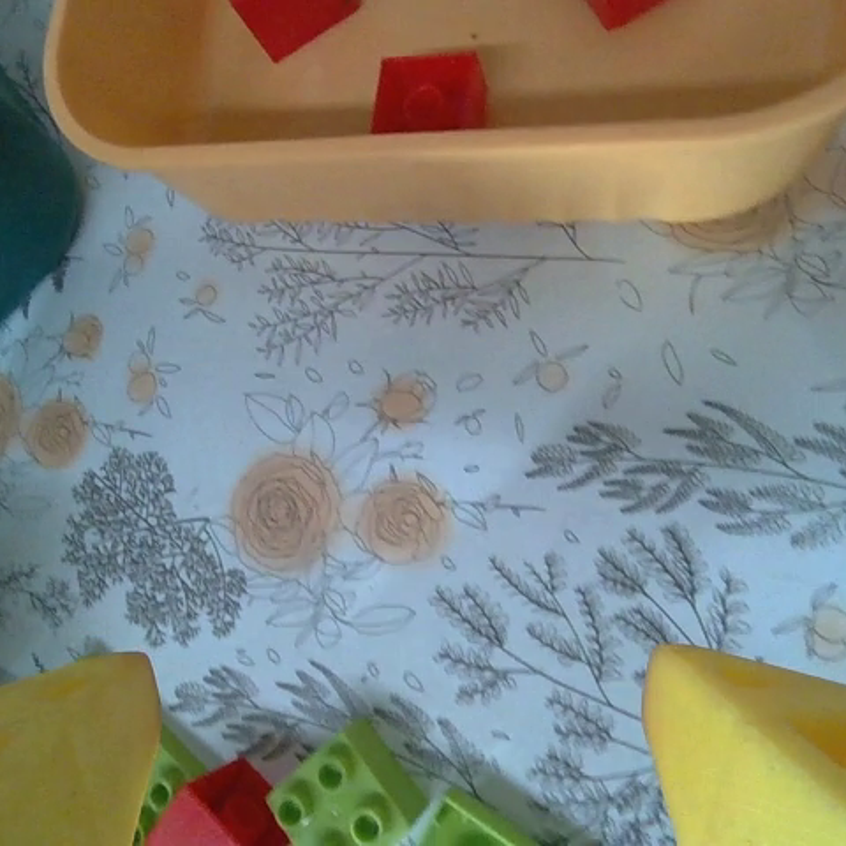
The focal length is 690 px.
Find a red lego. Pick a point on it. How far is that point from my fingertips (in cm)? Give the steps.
Where the fingertips would meet: pixel (401, 684), depth ≈ 9.3 cm
Red lego: pixel (425, 92), depth ≈ 21.4 cm
Forward = object depth − fingertip depth = 21.4 − 9.3 = 12.1 cm
Right of the fingertips ≈ 0.9 cm
Down from the fingertips ≈ -13.9 cm
Distance = √(forward² + right² + down²) = √(12.1² + 0.9² + (-13.9)²) = 18.5 cm
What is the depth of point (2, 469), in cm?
27.5
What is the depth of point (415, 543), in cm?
21.6
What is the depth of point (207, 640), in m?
0.23
